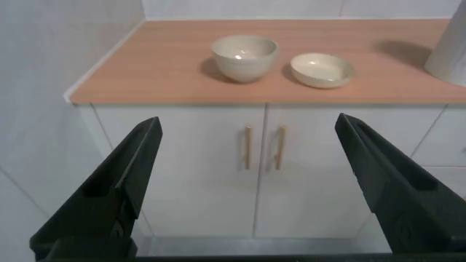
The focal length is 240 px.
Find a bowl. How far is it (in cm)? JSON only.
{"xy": [245, 53], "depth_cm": 56.8}
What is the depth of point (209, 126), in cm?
54.6
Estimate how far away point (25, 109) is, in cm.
40.7
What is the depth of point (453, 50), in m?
0.503
